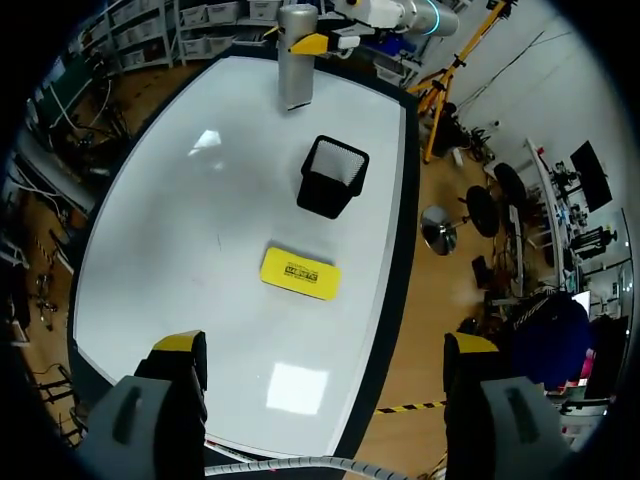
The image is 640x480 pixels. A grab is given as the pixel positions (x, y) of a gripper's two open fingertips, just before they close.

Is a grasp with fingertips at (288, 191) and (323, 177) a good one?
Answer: Yes

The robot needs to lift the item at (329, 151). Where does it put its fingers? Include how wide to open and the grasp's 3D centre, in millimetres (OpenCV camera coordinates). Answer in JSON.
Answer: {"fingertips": [[296, 176], [358, 198]], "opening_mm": 90, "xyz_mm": [3, -78, 277]}

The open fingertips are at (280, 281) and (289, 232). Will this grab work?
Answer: No

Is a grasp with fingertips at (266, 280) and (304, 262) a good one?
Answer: No

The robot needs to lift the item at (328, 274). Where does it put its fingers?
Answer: [[292, 298], [305, 254]]

